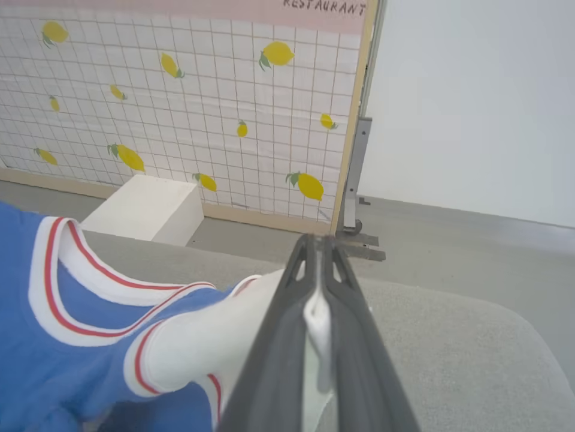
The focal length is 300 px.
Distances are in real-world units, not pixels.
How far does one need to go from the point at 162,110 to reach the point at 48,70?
340 millimetres

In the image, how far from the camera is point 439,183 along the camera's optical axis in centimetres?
99.9

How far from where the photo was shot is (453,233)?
1.047 metres

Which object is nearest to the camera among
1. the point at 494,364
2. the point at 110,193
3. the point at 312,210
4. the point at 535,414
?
the point at 535,414

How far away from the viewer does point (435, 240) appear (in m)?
1.023

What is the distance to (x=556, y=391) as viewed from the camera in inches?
12.93

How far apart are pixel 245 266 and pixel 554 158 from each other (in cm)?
102.7

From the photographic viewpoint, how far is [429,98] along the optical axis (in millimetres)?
838

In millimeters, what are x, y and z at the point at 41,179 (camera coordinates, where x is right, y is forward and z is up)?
(-925, 1145, 137)

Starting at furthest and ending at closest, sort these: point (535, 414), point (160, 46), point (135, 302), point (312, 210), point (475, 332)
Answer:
1. point (312, 210)
2. point (160, 46)
3. point (475, 332)
4. point (535, 414)
5. point (135, 302)

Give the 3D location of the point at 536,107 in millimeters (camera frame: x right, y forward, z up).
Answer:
(719, 785, 312)

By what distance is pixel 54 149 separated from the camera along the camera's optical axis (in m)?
1.026

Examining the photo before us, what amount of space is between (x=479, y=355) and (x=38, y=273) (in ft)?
1.555

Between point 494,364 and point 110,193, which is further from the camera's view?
point 110,193

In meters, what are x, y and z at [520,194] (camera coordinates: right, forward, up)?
(0.807, 0.957, 0.076)

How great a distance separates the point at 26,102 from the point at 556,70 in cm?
153.9

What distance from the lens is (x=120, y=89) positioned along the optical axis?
0.827 m

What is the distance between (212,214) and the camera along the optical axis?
1.068 meters

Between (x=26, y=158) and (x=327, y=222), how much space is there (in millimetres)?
1095

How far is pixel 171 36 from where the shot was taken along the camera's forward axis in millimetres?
711

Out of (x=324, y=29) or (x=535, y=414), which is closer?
(x=535, y=414)

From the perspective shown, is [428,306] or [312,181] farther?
[312,181]

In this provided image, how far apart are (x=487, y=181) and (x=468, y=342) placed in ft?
2.592
